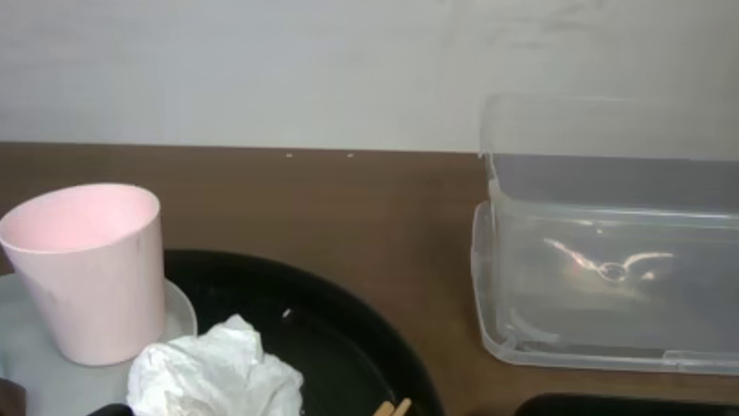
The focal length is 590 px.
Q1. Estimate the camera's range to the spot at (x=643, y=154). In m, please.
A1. 0.451 m.

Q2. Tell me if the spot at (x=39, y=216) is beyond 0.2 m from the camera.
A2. Yes.

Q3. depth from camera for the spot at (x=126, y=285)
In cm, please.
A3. 31.9 cm.

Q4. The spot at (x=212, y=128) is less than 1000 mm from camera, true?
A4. Yes.

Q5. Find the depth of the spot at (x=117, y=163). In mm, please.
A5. 623 mm.

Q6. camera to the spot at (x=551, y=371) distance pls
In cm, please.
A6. 33.2 cm.

